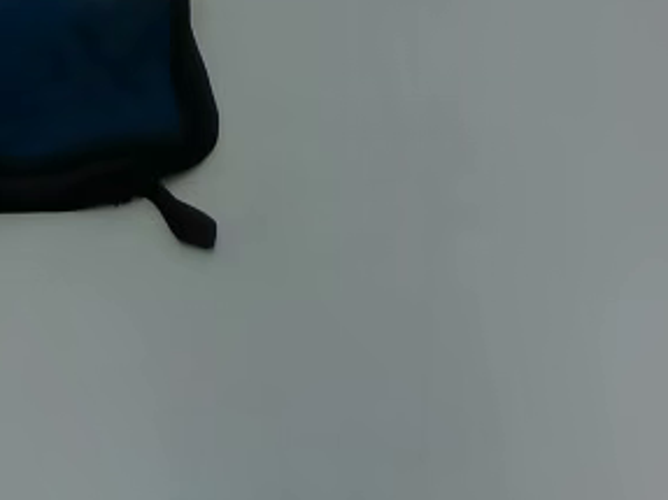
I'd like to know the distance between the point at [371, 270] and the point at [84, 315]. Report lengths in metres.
~0.115 m
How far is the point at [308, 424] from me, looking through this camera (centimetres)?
~52.6 cm
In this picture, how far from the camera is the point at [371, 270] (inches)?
~22.3 in
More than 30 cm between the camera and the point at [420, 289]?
yes
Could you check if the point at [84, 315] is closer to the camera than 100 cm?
yes
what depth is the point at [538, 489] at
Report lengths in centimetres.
~51.9 cm
